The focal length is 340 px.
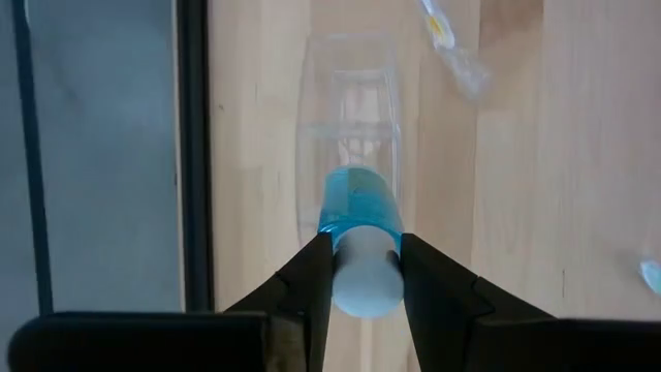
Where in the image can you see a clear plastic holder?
(348, 124)

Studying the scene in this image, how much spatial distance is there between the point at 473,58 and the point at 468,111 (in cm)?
4.3

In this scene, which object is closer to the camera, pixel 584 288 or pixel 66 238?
pixel 584 288

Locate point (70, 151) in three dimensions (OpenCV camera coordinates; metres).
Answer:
(-1.077, -0.156, 1.355)

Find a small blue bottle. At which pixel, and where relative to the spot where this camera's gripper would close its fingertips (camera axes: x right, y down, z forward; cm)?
(358,211), offset (-0.1, -1.1, 1.1)

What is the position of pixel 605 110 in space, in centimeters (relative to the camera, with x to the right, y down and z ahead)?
(21.4, -6.2, 26.0)

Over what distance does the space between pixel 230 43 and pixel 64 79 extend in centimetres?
146.3

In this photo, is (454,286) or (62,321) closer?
(62,321)

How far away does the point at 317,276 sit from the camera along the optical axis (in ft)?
0.241

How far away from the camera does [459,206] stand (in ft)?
0.931

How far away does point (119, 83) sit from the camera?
1294 millimetres

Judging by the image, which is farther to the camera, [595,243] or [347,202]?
[595,243]

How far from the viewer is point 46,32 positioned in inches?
52.60

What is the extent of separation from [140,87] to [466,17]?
4.401 feet

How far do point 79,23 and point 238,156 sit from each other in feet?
4.888

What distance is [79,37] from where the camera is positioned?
4.305 feet

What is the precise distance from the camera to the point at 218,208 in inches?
12.64

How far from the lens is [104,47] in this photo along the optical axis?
1294mm

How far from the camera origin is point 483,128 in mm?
276
